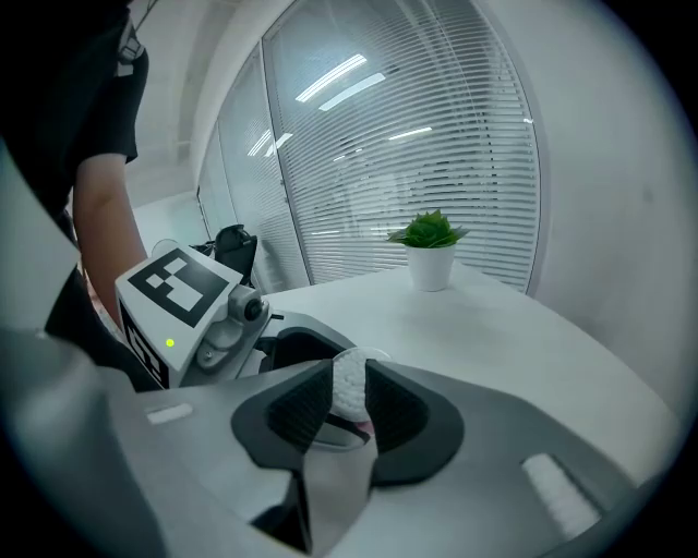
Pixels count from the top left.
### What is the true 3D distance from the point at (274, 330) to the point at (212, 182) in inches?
Around 111.9 inches.

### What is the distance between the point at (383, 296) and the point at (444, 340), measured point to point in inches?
6.5 inches

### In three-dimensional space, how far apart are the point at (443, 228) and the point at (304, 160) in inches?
approx 31.1 inches

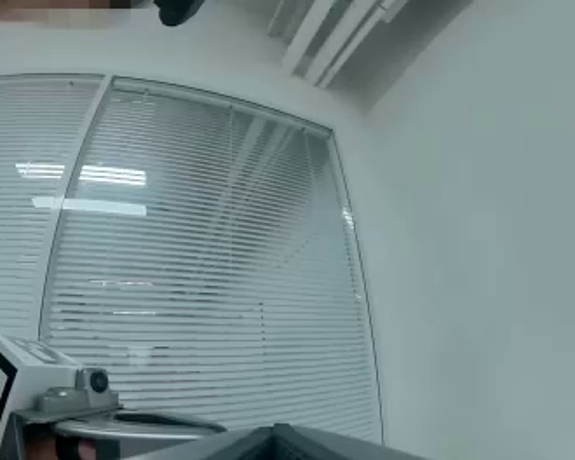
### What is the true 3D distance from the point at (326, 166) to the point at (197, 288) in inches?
Around 33.5 inches.

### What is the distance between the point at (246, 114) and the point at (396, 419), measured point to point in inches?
57.8 inches

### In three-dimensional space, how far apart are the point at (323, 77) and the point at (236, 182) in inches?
approx 38.5 inches

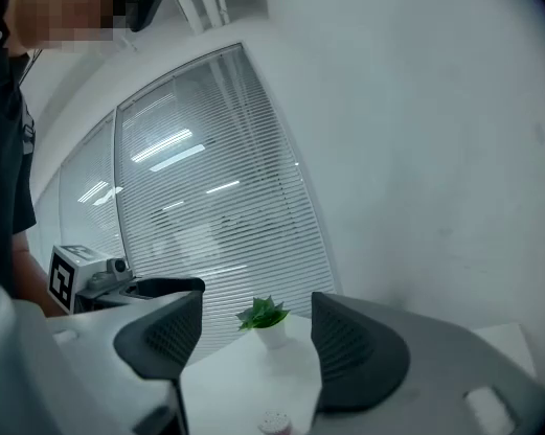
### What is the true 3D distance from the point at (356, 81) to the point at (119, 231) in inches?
Around 60.9 inches.

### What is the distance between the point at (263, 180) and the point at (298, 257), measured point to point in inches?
15.5 inches

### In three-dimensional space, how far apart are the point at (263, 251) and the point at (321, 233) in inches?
approx 10.9 inches

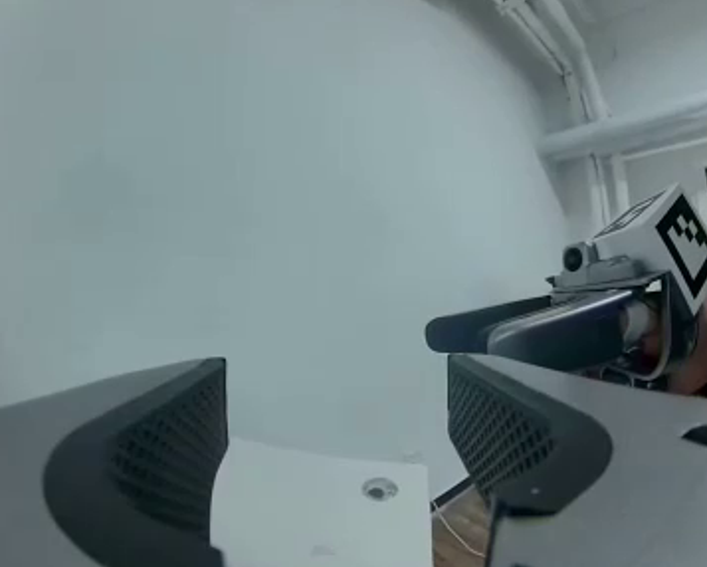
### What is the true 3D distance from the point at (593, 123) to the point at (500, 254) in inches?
Around 46.9 inches.

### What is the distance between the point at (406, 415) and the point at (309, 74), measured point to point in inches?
51.8 inches

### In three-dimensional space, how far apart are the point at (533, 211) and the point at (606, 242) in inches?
approx 73.3 inches

